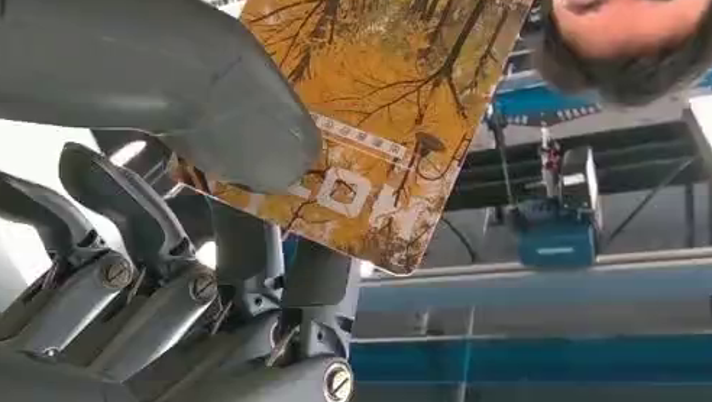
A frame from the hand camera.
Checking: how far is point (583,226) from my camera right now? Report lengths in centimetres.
Approx. 222.9 centimetres.
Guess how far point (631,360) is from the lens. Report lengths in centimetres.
Approx. 254.0 centimetres.
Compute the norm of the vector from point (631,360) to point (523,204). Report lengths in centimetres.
Approx. 82.1 centimetres.
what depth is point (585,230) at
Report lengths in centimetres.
Approx. 222.8 centimetres.
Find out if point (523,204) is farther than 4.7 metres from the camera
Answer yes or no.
No.
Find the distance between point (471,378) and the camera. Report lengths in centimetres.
Approx. 270.6 centimetres.
